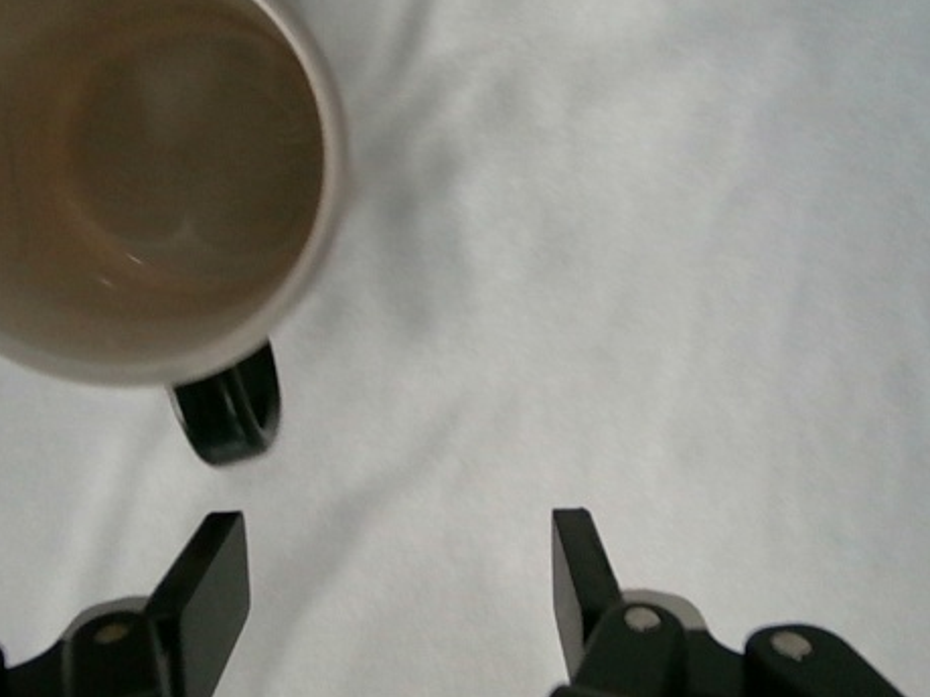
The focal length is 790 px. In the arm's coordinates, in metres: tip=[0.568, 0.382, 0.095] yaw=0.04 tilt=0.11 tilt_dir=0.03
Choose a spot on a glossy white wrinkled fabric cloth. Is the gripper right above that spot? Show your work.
Glossy white wrinkled fabric cloth: pixel (710, 173)
Spot straight below the gripper: (383, 403)
Offset right in the image ≈ 0.109 m
Offset up in the image ≈ 0.075 m
Image right, in the arm's axes = (cos(yaw), sin(yaw)) = (cos(0.04), sin(0.04)) = (0.999, 0.040)
Image up, in the arm's axes = (-sin(yaw), cos(yaw)) = (-0.040, 0.999)
Move = offset right * image right + offset up * image up = 0.109 * (0.999, 0.040) + 0.075 * (-0.040, 0.999) = (0.106, 0.079) m
Goal = tip + move = (0.568, 0.382) + (0.106, 0.079) = (0.674, 0.461) m
Distance to move = sqrt(0.106^2 + 0.079^2) = 0.132 m
Lined up (within 0.02 m)? 0.132 >= 0.02, so no
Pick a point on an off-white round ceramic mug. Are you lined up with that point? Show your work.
Off-white round ceramic mug: pixel (106, 150)
Spot straight below the gripper: (383, 403)
Offset right in the image ≈ -0.080 m
Offset up in the image ≈ 0.083 m
Image right, in the arm's axes = (cos(yaw), sin(yaw)) = (cos(0.04), sin(0.04)) = (0.999, 0.040)
Image up, in the arm's axes = (-sin(yaw), cos(yaw)) = (-0.040, 0.999)
Move = offset right * image right + offset up * image up = -0.080 * (0.999, 0.040) + 0.083 * (-0.040, 0.999) = (-0.083, 0.080) m
Goal = tip + move = (0.568, 0.382) + (-0.083, 0.080) = (0.485, 0.462) m
Distance to move = sqrt((-0.083)^2 + 0.080^2) = 0.115 m
Lined up (within 0.02 m)? 0.115 >= 0.02, so no
